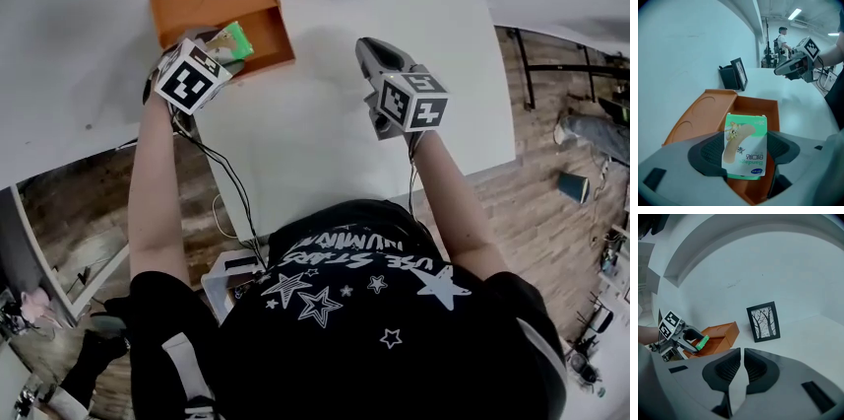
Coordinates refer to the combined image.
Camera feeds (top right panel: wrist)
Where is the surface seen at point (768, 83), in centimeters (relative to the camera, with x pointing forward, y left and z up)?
(38.0, -18.4, 13.7)

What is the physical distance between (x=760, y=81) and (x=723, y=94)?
0.986ft

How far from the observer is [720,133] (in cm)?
8.3

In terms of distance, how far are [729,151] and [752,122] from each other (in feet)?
0.190

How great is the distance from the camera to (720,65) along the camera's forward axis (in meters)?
0.306

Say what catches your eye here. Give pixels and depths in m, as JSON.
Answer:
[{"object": "container", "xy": [708, 112], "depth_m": 0.165}]

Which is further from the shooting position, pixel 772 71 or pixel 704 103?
pixel 772 71

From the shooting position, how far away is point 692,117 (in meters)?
0.157

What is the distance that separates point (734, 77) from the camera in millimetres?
302

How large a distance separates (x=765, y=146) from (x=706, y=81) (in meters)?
0.304

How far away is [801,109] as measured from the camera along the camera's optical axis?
19.8 cm

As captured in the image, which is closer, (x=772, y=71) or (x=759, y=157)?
(x=759, y=157)

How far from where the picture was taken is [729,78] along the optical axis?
0.322m

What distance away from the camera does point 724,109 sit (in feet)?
0.546

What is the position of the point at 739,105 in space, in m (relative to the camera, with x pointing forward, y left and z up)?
(0.238, 0.007, -0.012)

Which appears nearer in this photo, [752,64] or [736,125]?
[736,125]

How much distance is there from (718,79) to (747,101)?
0.224 m

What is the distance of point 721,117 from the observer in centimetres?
14.9
